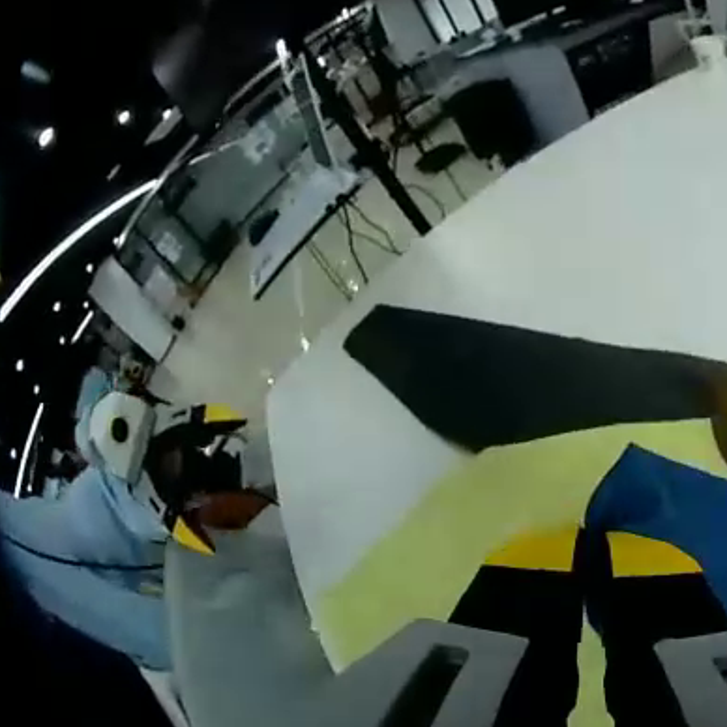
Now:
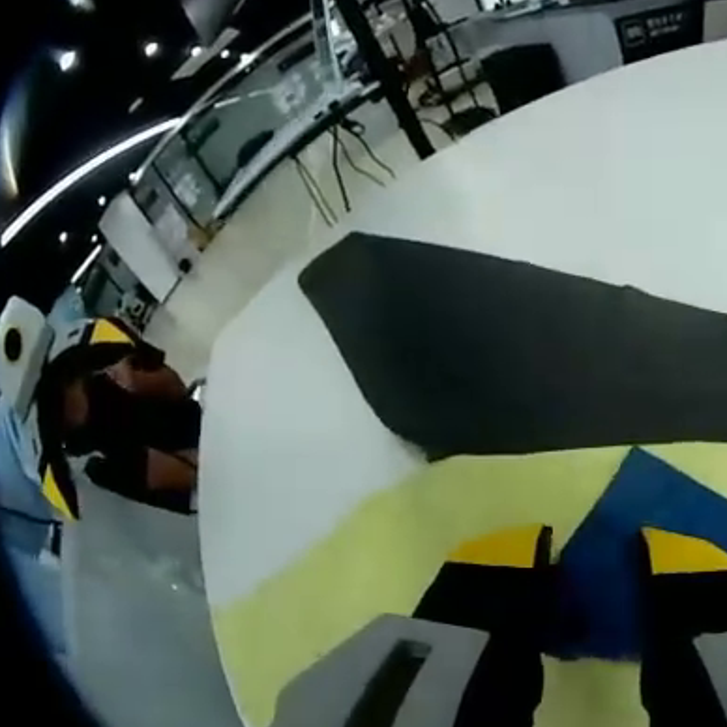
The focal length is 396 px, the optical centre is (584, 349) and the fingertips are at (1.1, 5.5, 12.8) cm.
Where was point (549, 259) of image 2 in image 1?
[529, 321]
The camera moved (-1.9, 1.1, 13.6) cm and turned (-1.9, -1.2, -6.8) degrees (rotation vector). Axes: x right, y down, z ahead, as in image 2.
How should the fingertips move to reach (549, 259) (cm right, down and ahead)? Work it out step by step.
In image 1: (529, 321)
Lens distortion: small
With the camera's turn undone = (529, 321) rotated by (1.9, 1.2, 6.8) degrees = (542, 302)
Parallax in y = 302 - 259 = 43 px
Pixels from centre = 302 - 349 = -47 px
Depth = (focal length × move down - pixels from centre × move ahead) / parallax = (396 × 1.1 - (-47) × 13.6) / 43 = (435.6 - (-639.2)) / 43 = 1074.8 / 43 = 25.0 cm
Right of the camera = (x - centre x) × depth / focal length = (549 - 584) × 25.0 / 396 = -2.2 cm
Down from the camera = (y - centre y) × depth / focal length = (259 - 349) × 25.0 / 396 = -5.7 cm
From the fingertips = (right, down, depth) - fingertips = (-2.2, -5.7, 25.0) - (1.1, 5.5, 12.8) = (-3.3, -11.2, 12.2) cm
Is that point where the fingertips would close? no
